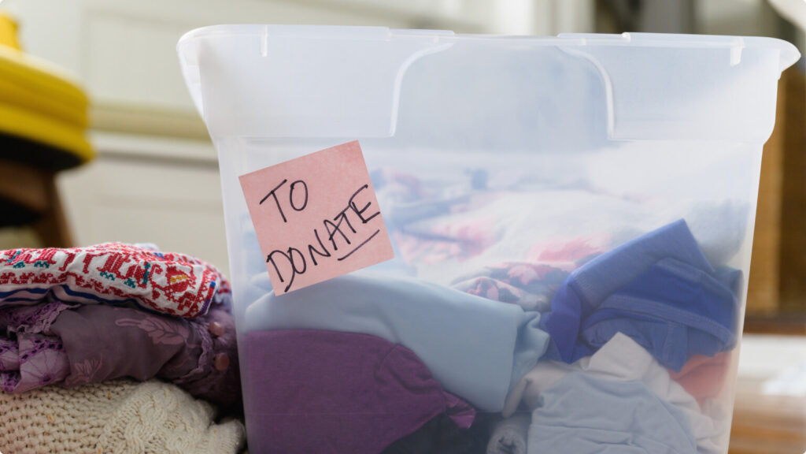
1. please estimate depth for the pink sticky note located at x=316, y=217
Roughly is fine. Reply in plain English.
I'd say 577 millimetres.
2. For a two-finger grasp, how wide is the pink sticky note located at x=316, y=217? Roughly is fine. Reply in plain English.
I'd say 85 millimetres.
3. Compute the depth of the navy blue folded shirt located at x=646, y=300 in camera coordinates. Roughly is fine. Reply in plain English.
Estimated at 588 millimetres.
